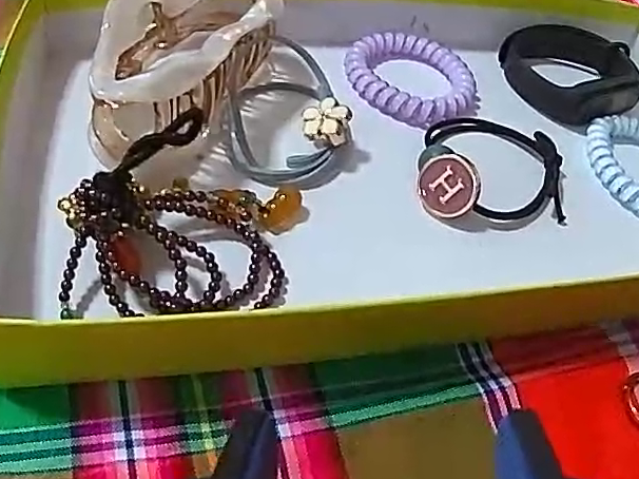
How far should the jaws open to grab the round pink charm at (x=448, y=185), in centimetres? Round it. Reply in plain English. The round pink charm at (x=448, y=185) is roughly 2 centimetres across.
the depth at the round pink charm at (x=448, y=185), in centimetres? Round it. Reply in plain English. The camera is separated from the round pink charm at (x=448, y=185) by 21 centimetres.
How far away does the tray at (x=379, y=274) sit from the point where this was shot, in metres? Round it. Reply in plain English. From the lens, the tray at (x=379, y=274) is about 0.19 metres away.
